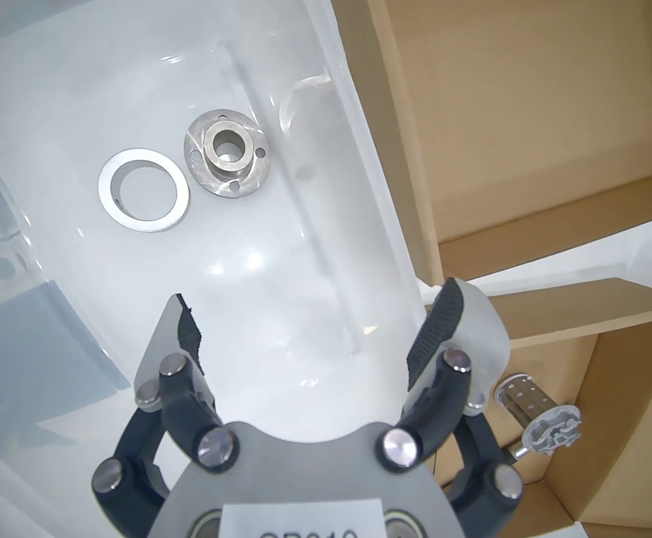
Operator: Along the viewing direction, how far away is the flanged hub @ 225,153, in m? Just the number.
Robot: 0.180
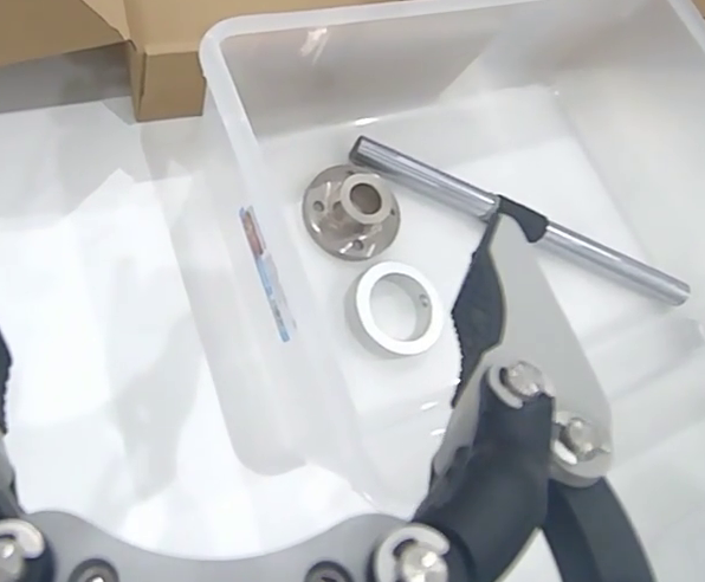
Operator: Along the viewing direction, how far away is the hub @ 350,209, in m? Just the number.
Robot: 0.312
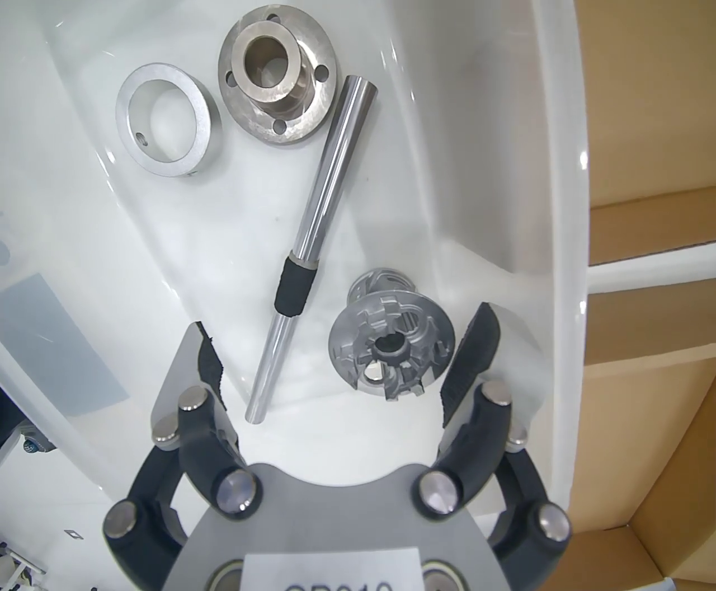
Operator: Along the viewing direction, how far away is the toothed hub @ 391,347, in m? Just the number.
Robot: 0.111
